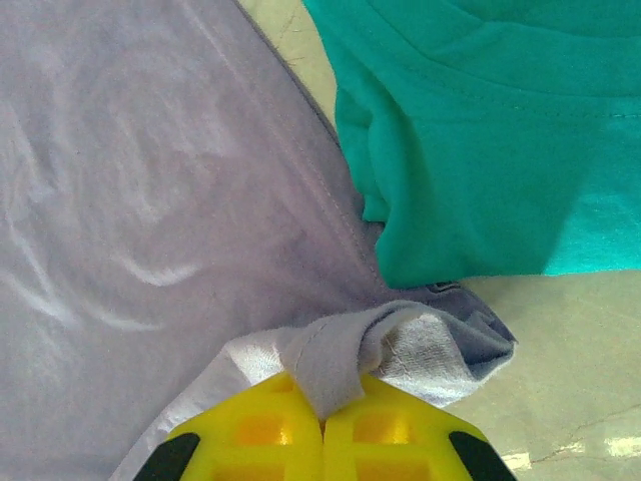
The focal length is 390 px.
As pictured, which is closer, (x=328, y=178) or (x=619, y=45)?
(x=619, y=45)

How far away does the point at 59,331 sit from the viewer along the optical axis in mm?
275

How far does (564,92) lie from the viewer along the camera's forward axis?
0.111 meters

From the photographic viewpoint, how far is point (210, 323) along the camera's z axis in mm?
219

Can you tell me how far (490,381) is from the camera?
0.164 meters

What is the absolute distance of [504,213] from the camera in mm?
124

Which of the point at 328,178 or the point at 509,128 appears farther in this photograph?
the point at 328,178

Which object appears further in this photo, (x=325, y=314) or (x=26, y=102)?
(x=26, y=102)

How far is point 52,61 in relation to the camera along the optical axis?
9.55 inches

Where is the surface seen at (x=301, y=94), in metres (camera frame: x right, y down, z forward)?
(-0.006, -0.068, 0.180)

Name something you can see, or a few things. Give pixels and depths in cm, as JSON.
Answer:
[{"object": "teal shirt", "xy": [481, 150], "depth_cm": 12.2}]

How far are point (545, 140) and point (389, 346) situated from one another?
7.6cm

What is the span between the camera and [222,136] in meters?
0.200

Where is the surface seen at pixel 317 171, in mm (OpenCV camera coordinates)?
(1, -32, 182)

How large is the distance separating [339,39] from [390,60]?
0.021 meters

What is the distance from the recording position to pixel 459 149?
124mm

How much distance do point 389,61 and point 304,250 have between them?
0.094 meters

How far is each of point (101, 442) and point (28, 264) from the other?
0.448 ft
